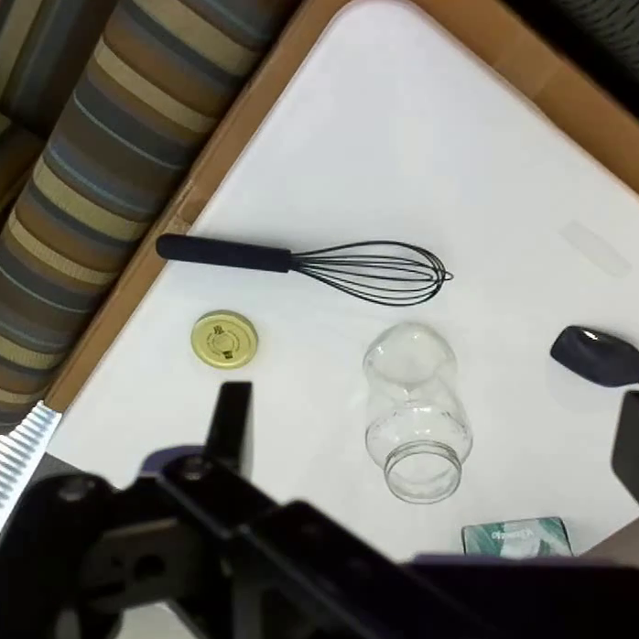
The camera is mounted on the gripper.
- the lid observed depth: 26.4 inches
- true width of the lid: 2.6 inches
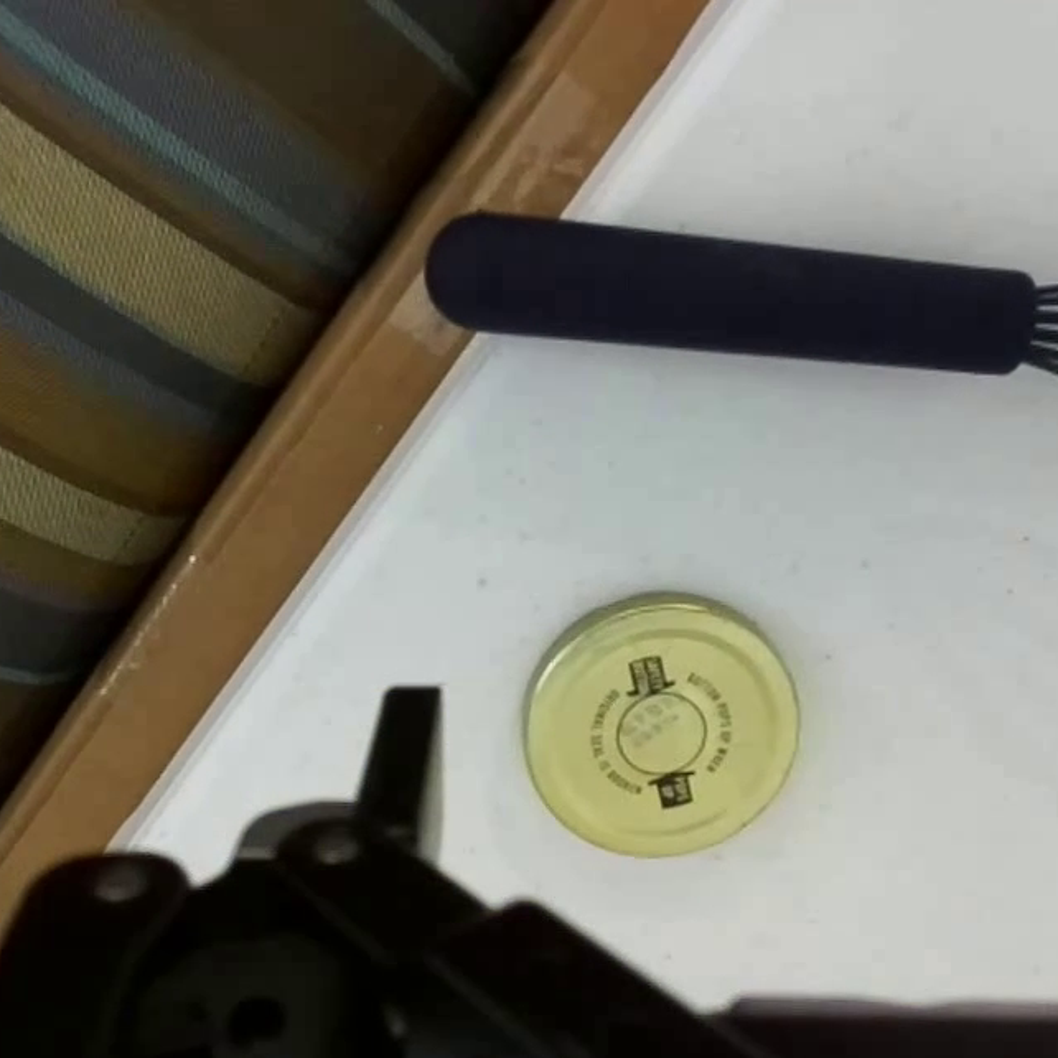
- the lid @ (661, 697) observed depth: 11.1 inches
